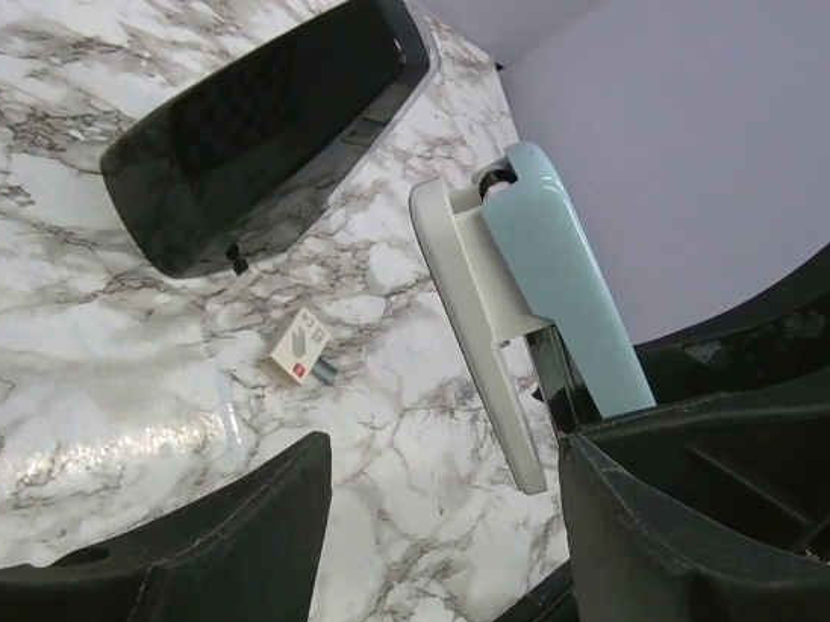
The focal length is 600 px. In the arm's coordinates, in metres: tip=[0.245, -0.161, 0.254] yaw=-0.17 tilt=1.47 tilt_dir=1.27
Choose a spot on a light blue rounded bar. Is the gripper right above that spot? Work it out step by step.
Light blue rounded bar: at (532, 220)
Spot straight below the gripper: (57, 570)
Offset right in the image ≈ -0.014 m (as if seen from straight overhead; perspective puts the point's pixel right of the landing spot)
Offset up in the image ≈ 0.042 m
Image right, in the arm's axes = (cos(yaw), sin(yaw)) = (cos(-0.17), sin(-0.17)) = (0.986, -0.169)
Image up, in the arm's axes = (-sin(yaw), cos(yaw)) = (0.169, 0.986)
Move = offset right × image right + offset up × image up = -0.014 × (0.986, -0.169) + 0.042 × (0.169, 0.986) = (-0.007, 0.044) m
New position = tip + move = (0.245, -0.161) + (-0.007, 0.044) = (0.238, -0.117) m
Length of the move = √((-0.007)² + 0.044²) = 0.045 m
Lined up (within 0.02 m)? 0.045 ≥ 0.02, so no
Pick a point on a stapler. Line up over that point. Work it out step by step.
Stapler: at (508, 256)
Spot straight below the gripper: (57, 570)
Offset right in the image ≈ -0.012 m (as if seen from straight overhead; perspective puts the point's pixel right of the landing spot)
Offset up in the image ≈ 0.038 m
Image right, in the arm's axes = (cos(yaw), sin(yaw)) = (cos(-0.17), sin(-0.17)) = (0.986, -0.169)
Image up, in the arm's axes = (-sin(yaw), cos(yaw)) = (0.169, 0.986)
Move = offset right × image right + offset up × image up = -0.012 × (0.986, -0.169) + 0.038 × (0.169, 0.986) = (-0.005, 0.039) m
New position = tip + move = (0.245, -0.161) + (-0.005, 0.039) = (0.240, -0.122) m
Length of the move = √((-0.005)² + 0.039²) = 0.039 m
Lined up before moving (within 0.02 m)? 0.039 ≥ 0.02, so no
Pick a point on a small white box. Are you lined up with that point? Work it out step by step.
Small white box: at (300, 339)
Spot straight below the gripper: (57, 570)
Offset right in the image ≈ 0.096 m
Offset up in the image ≈ 0.172 m
Image right, in the arm's axes = (cos(yaw), sin(yaw)) = (cos(-0.17), sin(-0.17)) = (0.986, -0.169)
Image up, in the arm's axes = (-sin(yaw), cos(yaw)) = (0.169, 0.986)
Move = offset right × image right + offset up × image up = 0.096 × (0.986, -0.169) + 0.172 × (0.169, 0.986) = (0.124, 0.153) m
New position = tip + move = (0.245, -0.161) + (0.124, 0.153) = (0.369, -0.008) m
Length of the move = √(0.124² + 0.153²) = 0.197 m
Lined up (within 0.02 m)? 0.197 ≥ 0.02, so no
